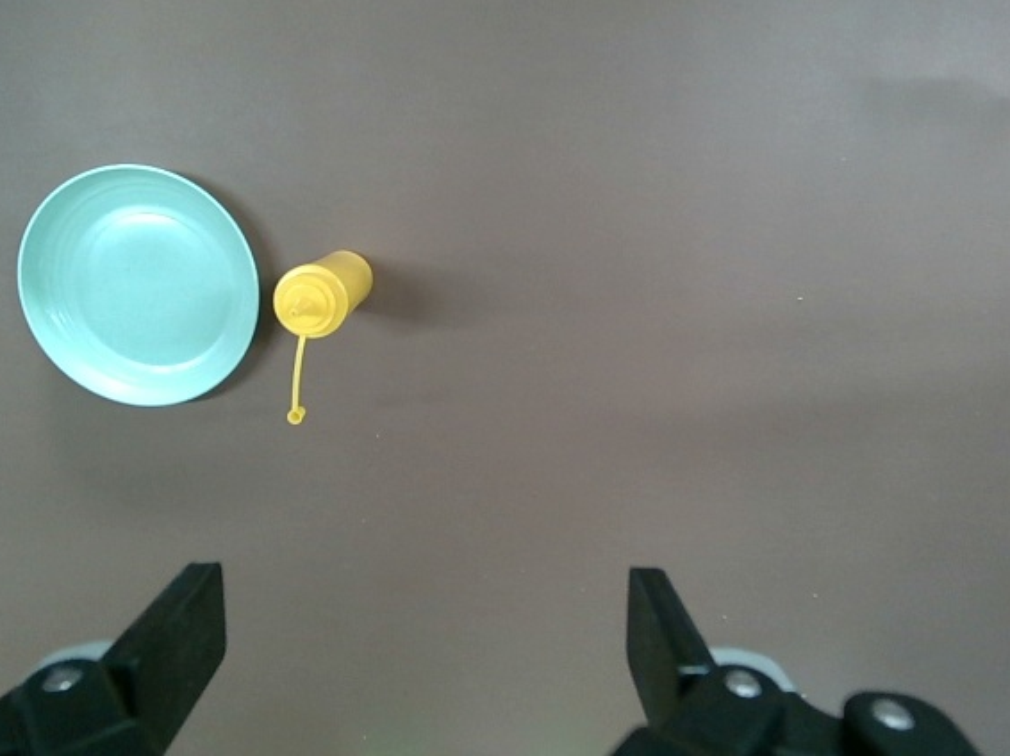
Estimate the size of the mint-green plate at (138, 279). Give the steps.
Physical size ≈ 19.7 cm
Opposite edges: (18, 285), (257, 285)
Apparent size = 257 - 18 = 239 px
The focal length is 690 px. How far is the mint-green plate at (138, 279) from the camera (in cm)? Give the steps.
Depth = focal length × physical size / apparent size = 690 × 19.7 / 239 = 56.9 cm
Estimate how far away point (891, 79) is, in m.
0.546
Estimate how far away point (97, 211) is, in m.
0.565
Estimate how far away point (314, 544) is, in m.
0.633
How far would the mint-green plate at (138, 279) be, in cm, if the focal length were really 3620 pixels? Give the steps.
Depth = focal length × physical size / apparent size = 3620 × 19.7 / 239 = 298.4 cm
